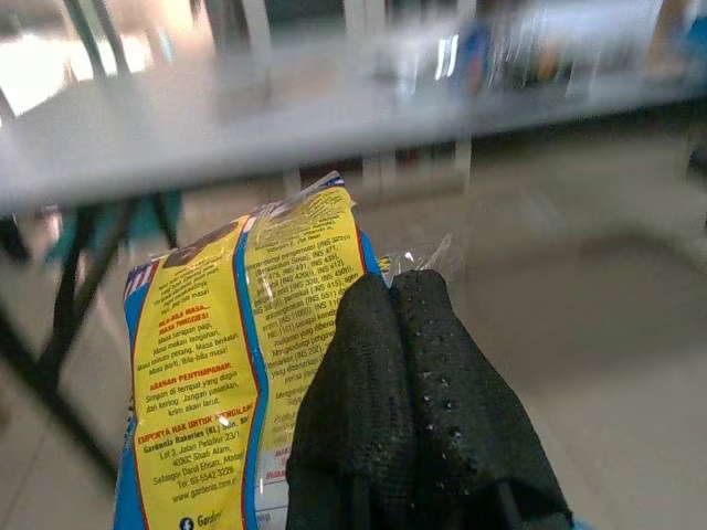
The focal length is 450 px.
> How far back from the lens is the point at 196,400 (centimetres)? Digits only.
11.0
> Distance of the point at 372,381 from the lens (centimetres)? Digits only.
6.2
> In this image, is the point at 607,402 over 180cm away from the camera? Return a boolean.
false
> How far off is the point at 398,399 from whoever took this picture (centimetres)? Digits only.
6.1
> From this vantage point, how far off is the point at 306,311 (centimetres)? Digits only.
11.4
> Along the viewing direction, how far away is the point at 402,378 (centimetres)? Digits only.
6.4
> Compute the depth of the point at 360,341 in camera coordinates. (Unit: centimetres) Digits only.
6.9
